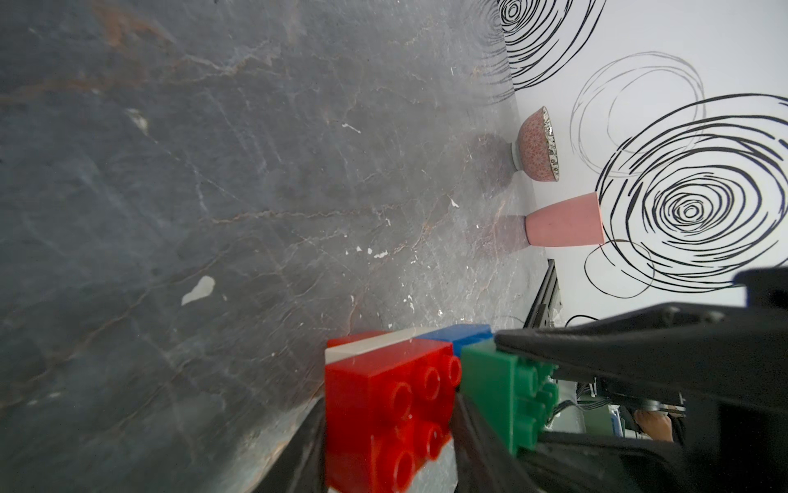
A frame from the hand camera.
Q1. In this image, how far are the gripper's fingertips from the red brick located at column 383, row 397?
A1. 2.8cm

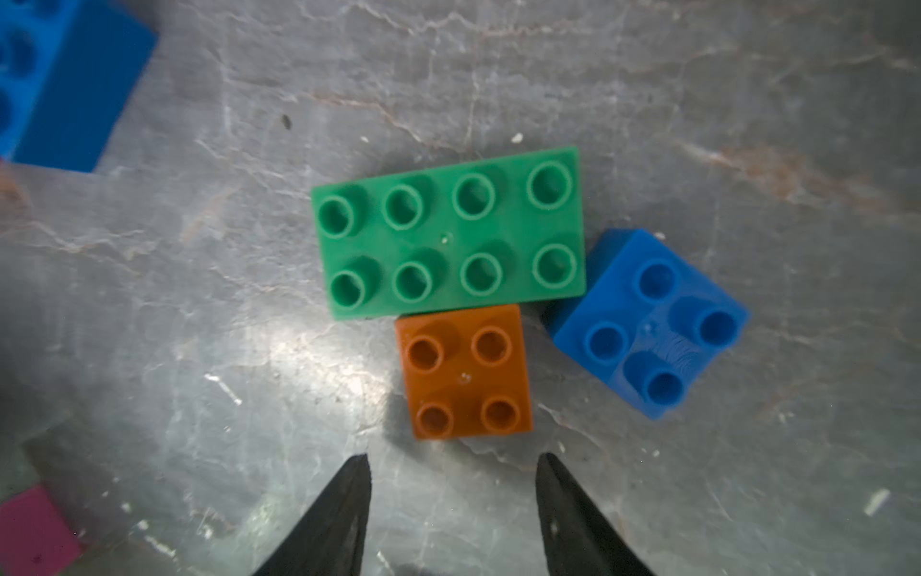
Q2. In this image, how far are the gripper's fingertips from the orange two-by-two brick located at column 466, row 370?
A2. 3.5cm

